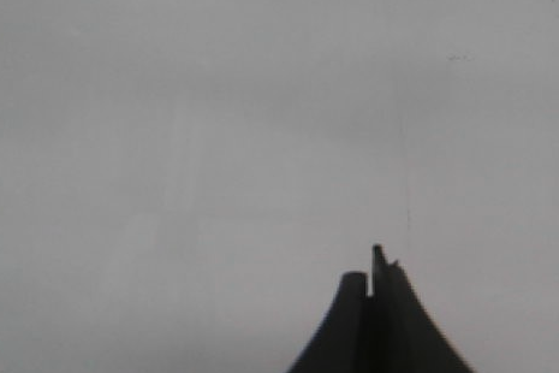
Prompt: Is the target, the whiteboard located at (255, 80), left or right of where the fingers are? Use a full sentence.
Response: Relative to the gripper, the whiteboard located at (255, 80) is on the left.

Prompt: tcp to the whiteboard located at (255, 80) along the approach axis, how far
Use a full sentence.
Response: The forward distance from the fingertips along the tool axis to the whiteboard located at (255, 80) is 21.3 centimetres.

